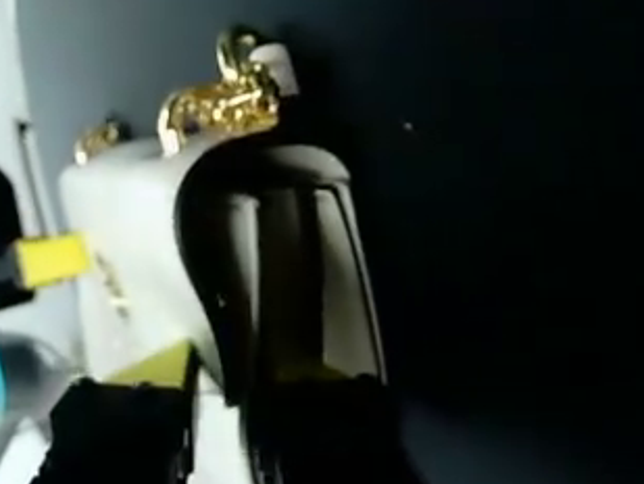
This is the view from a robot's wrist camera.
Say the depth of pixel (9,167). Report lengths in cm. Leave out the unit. 193.4
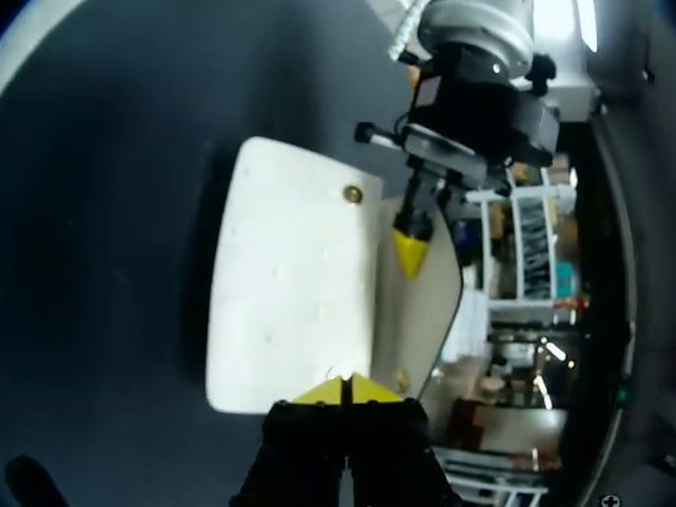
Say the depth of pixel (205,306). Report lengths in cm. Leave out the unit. 19.9
